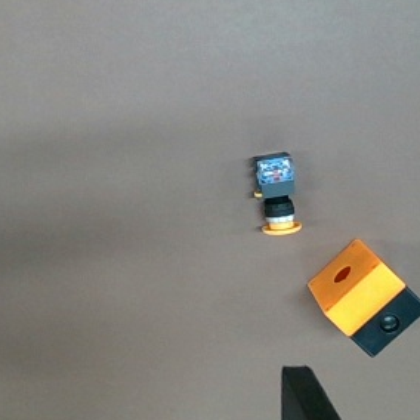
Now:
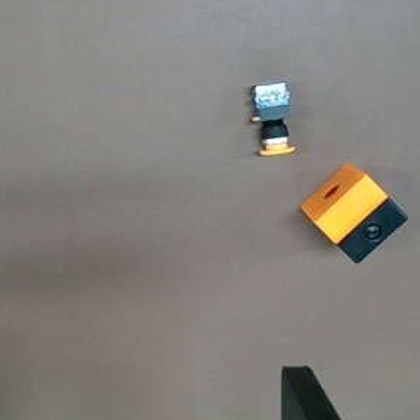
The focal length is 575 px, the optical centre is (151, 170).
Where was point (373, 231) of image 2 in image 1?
[389, 322]
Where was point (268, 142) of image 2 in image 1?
[272, 221]
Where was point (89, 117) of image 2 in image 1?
[74, 192]
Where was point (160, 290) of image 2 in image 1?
[156, 374]
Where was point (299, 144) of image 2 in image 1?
[306, 219]
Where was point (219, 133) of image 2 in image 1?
[218, 208]
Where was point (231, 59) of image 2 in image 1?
[229, 128]
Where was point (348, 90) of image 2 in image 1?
[358, 160]
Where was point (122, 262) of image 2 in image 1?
[114, 345]
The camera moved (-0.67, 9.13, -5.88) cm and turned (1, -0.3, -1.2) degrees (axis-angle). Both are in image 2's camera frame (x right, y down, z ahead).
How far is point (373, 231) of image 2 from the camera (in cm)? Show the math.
In image 1: (389, 322)
Lens distortion: small
With the camera's turn undone = (389, 322) rotated by (-1, 0.3, 1.2) degrees = (390, 338)
Disparity in y = 338 - 231 = 107 px
Pixels from centre = 338 - 170 = 168 px
Depth = (focal length * move down - pixels from centre * move ahead) / disparity = (575 * 9.13 - 168 * (-5.88)) / 107 = (5249.75 - (-987.84)) / 107 = 6237.59 / 107 = 58.3 cm
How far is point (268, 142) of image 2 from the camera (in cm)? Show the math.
In image 1: (272, 221)
Lens distortion: small
With the camera's turn undone = (272, 221) rotated by (-1, 0.3, 1.2) degrees = (274, 234)
Disparity in y = 234 - 142 = 92 px
Pixels from centre = 234 - 170 = 64 px
Depth = (focal length * move down - pixels from centre * move ahead) / disparity = (575 * 9.13 - 64 * (-5.88)) / 92 = (5249.75 - (-376.32)) / 92 = 5626.07 / 92 = 61.2 cm
